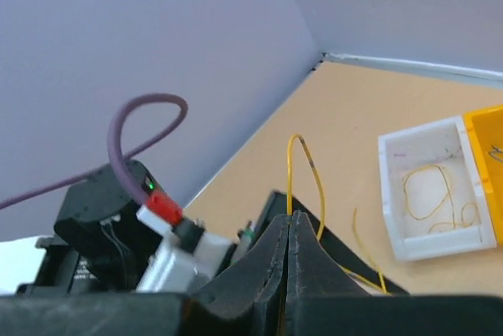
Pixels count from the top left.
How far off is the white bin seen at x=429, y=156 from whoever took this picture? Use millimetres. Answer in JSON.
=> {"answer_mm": 602}
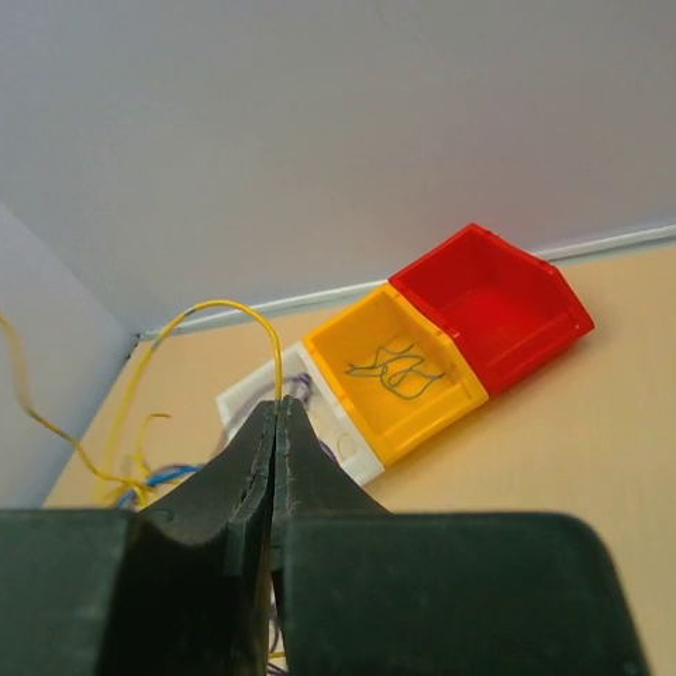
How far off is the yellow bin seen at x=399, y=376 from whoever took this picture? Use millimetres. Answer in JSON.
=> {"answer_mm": 630}
